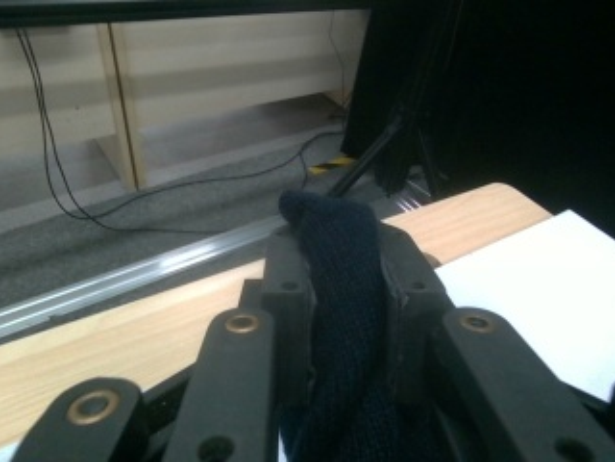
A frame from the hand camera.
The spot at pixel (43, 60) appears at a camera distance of 106.1 cm.
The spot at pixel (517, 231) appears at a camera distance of 55.3 cm.
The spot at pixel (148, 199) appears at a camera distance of 145.9 cm.
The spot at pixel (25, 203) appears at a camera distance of 135.7 cm.
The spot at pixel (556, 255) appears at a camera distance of 49.6 cm.
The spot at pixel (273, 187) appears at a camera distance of 161.3 cm.
